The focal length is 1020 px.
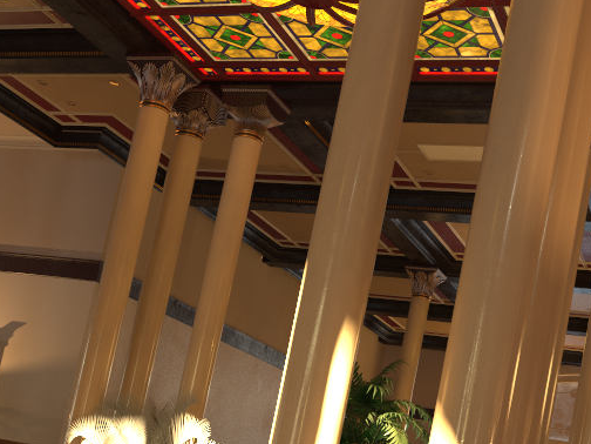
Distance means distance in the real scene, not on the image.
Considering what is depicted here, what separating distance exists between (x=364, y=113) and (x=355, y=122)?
0.06m

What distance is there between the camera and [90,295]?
52.6 ft

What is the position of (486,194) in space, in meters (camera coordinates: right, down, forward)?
(0.91, -0.12, 4.94)

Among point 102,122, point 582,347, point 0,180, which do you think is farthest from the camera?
point 582,347

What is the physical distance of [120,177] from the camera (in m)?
16.6

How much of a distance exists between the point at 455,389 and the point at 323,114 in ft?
27.8

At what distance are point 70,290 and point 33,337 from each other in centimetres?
97

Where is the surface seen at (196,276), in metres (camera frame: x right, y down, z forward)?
(-1.80, 1.02, 18.84)

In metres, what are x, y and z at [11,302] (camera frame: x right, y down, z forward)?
(-4.59, 1.31, 16.62)

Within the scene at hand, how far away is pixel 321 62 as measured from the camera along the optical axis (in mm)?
12108

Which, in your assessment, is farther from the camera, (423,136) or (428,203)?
(428,203)

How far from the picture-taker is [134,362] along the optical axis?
474 inches

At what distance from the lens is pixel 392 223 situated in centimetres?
1675

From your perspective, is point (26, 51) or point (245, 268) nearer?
point (26, 51)

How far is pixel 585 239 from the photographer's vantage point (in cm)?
1658

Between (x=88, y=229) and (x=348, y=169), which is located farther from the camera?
(x=88, y=229)

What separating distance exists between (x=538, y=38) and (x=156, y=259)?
26.1ft

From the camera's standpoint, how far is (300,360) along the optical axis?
5.02 meters

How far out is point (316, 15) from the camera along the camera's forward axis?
994 cm

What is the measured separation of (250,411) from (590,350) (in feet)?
30.9

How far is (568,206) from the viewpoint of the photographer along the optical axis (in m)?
5.66

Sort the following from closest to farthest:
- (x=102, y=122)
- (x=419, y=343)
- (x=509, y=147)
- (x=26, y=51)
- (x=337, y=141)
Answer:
(x=509, y=147) → (x=337, y=141) → (x=26, y=51) → (x=102, y=122) → (x=419, y=343)

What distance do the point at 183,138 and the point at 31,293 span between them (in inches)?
204
